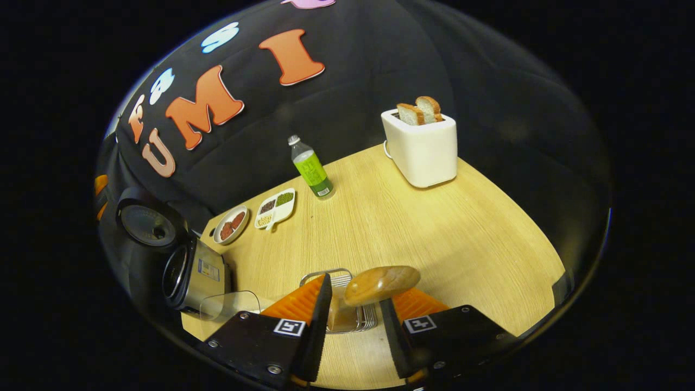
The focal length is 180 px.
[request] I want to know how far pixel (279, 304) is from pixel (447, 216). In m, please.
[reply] around 0.295 m
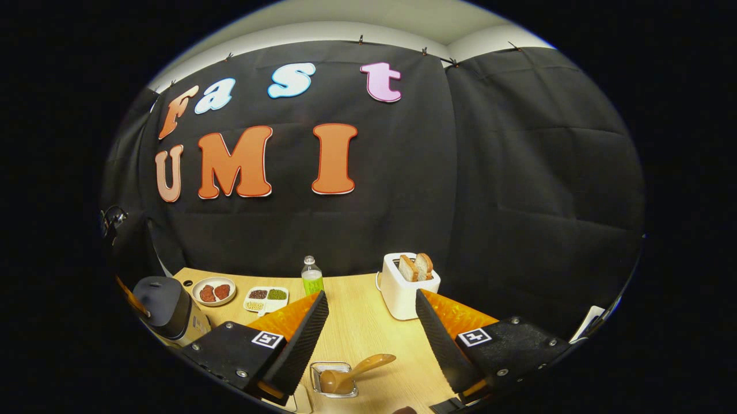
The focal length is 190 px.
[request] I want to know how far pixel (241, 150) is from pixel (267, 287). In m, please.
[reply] around 0.575 m
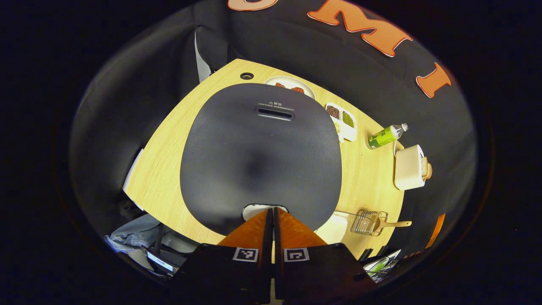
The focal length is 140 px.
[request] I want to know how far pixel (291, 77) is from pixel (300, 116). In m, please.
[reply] around 0.426 m
